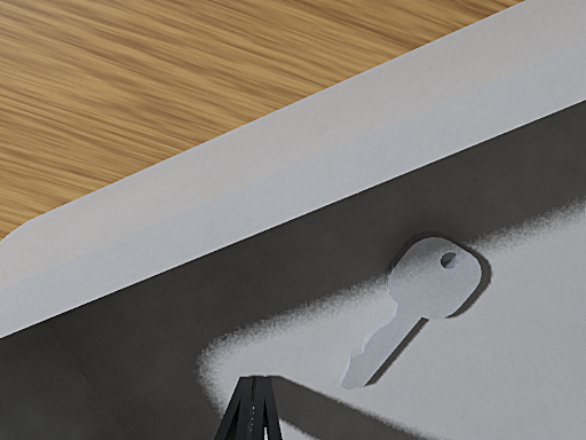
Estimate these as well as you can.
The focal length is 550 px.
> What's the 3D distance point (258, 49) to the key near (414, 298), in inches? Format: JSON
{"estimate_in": 2.5}
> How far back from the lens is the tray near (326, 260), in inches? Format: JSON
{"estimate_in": 4.8}
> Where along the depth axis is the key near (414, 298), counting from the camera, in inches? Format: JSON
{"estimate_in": 4.8}
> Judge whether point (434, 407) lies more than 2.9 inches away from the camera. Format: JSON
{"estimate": true}
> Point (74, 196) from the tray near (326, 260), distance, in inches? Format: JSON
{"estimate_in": 2.2}
